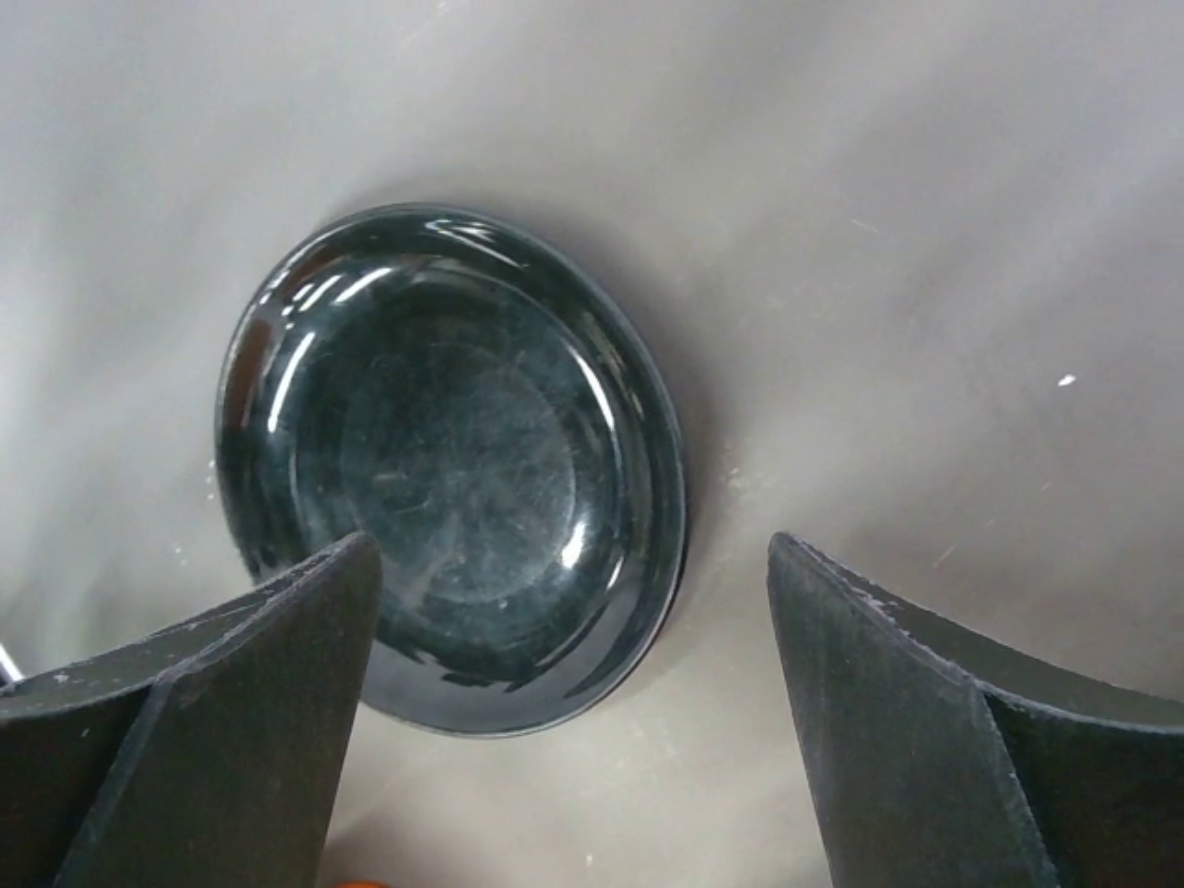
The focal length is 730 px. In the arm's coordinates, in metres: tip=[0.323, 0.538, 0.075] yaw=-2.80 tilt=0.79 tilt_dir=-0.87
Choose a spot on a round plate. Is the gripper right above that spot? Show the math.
Round plate: at (437, 393)
Where the gripper would land: (622, 512)
Gap right in the picture: about -0.057 m
Gap up in the picture: about 0.028 m
Picture right, in the arm's axes = (cos(yaw), sin(yaw)) = (cos(-2.80), sin(-2.80)) = (-0.942, -0.335)
Picture up, in the arm's axes = (-sin(yaw), cos(yaw)) = (0.335, -0.942)
Move = gap right * picture right + gap up * picture up = -0.057 * (-0.942, -0.335) + 0.028 * (0.335, -0.942) = (0.063, -0.007) m
Target = tip + move = (0.323, 0.538) + (0.063, -0.007) = (0.386, 0.531) m
Distance to move = sqrt(0.063^2 + (-0.007)^2) = 0.063 m
Lined up (within 0.02 m)? 0.063 >= 0.02, so no
